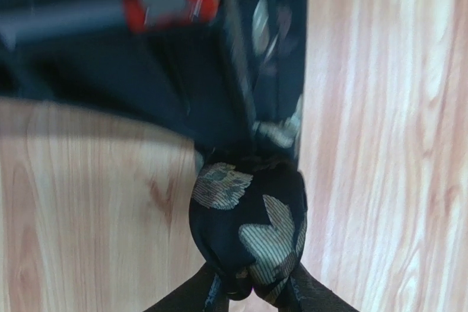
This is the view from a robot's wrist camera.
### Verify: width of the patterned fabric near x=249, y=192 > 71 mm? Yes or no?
No.

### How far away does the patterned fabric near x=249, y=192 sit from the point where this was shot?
The camera is separated from the patterned fabric near x=249, y=192 by 4.7 in.

